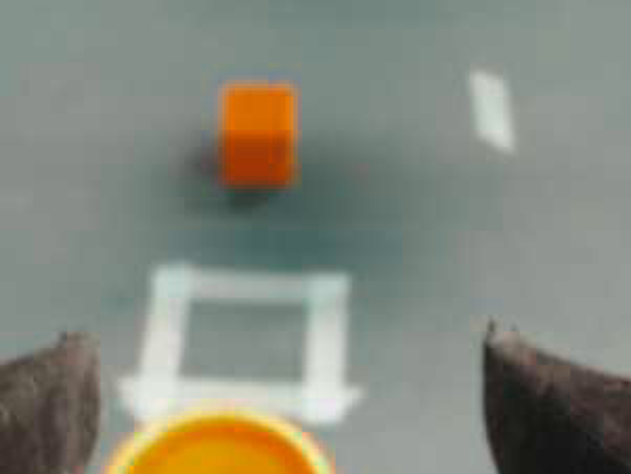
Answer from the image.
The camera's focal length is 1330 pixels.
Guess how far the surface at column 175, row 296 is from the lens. 46.5 cm
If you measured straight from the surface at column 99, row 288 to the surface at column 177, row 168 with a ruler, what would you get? 7.0 cm
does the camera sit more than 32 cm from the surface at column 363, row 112 yes
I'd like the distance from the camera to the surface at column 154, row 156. 52.0 cm
